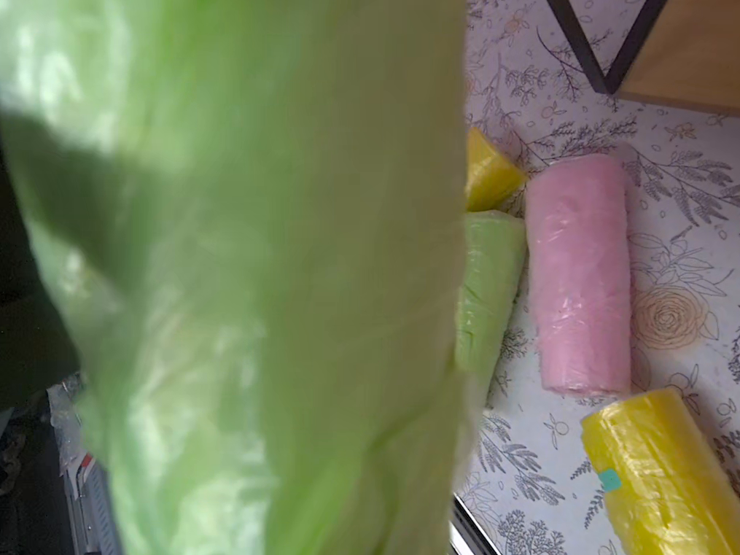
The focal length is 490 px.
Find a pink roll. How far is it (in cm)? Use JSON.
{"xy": [578, 247], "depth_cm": 30.6}
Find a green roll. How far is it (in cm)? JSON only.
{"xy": [496, 235], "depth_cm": 35.0}
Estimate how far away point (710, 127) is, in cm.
31.2
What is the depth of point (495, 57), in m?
0.436
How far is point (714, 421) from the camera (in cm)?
28.2
